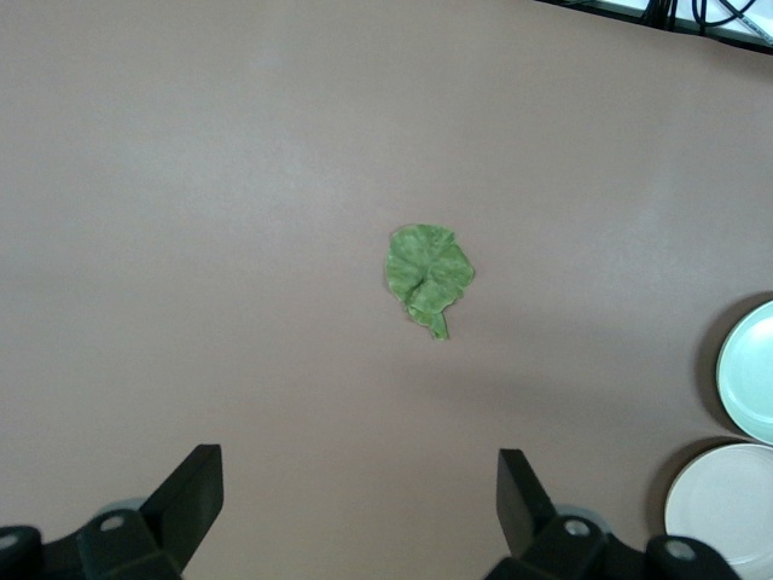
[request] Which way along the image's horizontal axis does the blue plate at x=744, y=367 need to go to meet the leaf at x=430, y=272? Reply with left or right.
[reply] left
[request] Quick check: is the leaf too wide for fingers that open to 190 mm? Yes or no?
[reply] no
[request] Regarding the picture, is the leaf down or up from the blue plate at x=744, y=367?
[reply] up
